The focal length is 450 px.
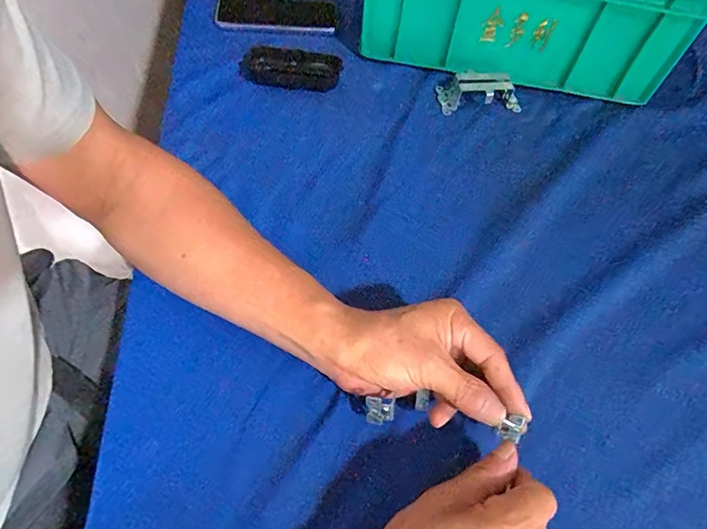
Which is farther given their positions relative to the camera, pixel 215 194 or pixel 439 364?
pixel 215 194

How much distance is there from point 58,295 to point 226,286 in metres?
0.211

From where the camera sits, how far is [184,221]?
0.351 metres

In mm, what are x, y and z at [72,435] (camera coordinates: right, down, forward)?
(-238, 146, 391)

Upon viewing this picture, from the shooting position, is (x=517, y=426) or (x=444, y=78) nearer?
(x=517, y=426)

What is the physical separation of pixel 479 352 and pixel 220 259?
0.659 feet

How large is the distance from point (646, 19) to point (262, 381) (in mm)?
590

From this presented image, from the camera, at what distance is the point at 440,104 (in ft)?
1.885

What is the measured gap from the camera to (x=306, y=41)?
61.0 centimetres

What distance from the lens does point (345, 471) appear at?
0.332 metres

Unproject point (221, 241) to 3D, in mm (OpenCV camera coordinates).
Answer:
(-101, -18, 348)

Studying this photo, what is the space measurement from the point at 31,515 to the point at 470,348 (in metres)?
0.368

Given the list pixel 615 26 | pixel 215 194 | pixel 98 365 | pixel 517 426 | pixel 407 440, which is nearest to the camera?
pixel 517 426

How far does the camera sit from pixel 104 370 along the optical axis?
42.6cm

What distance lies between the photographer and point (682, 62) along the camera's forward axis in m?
0.571

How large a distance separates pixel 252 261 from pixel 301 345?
7.3 centimetres

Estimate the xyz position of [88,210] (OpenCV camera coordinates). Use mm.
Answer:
(-203, -41, 353)

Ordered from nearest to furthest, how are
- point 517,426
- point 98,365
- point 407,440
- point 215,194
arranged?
point 517,426, point 407,440, point 215,194, point 98,365

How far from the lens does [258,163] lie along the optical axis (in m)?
0.629

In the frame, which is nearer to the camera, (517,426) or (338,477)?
(517,426)

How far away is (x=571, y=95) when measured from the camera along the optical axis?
582 millimetres

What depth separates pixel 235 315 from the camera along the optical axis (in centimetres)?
34.8

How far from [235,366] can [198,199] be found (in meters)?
0.136
